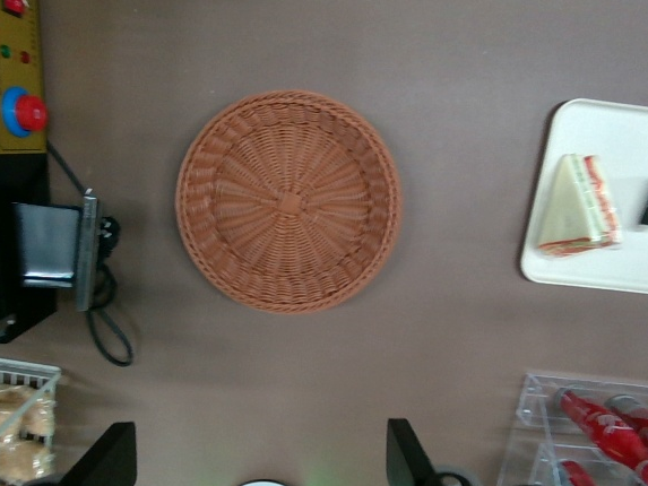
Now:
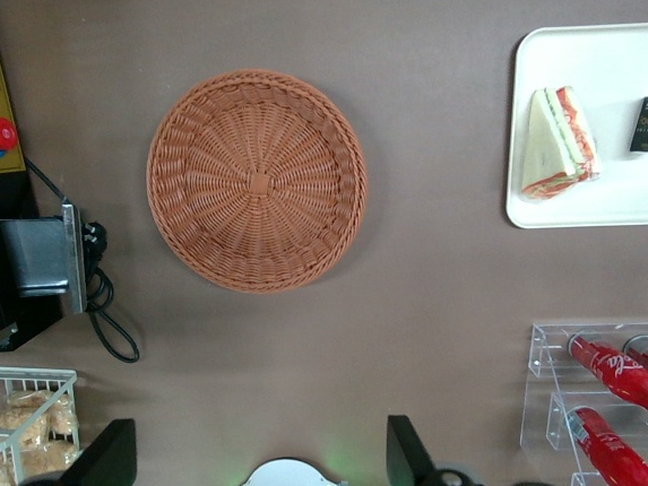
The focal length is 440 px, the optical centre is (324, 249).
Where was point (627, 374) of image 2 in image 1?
[617, 434]
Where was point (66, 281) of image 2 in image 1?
[73, 276]
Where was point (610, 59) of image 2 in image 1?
[634, 137]
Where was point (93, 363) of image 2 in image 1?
[78, 362]
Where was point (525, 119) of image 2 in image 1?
[551, 179]
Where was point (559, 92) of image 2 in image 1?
[586, 159]
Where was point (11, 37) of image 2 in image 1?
[55, 15]
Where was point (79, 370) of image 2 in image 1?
[63, 367]
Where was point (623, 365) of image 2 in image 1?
[614, 425]
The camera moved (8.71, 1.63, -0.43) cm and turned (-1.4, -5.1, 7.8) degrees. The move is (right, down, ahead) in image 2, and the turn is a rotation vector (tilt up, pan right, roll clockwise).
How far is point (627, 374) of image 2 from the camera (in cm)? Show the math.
In image 1: (617, 434)
Lens distortion: small
Corrected for the turn = (617, 434) rotated by (1.4, 5.1, -7.8) degrees = (698, 387)
Shift in x = 698 - 627 = 71 px
Pixels from centre = 698 - 324 = 374 px
Depth = (focal length × move right - pixels from centre × move ahead) / shift = (440 × 8.71 - 374 × (-0.43)) / 71 = (3832.4 - (-160.82)) / 71 = 3993.22 / 71 = 56.2 cm
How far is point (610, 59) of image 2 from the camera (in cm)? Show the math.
In image 1: (634, 137)
Lens distortion: small
Corrected for the turn = (634, 137) rotated by (1.4, 5.1, -7.8) degrees = (679, 70)
Shift in x = 679 - 610 = 69 px
Pixels from centre = 679 - 324 = 355 px
Depth = (focal length × move right - pixels from centre × move ahead) / shift = (440 × 8.71 - 355 × (-0.43)) / 69 = (3832.4 - (-152.65)) / 69 = 3985.05 / 69 = 57.8 cm
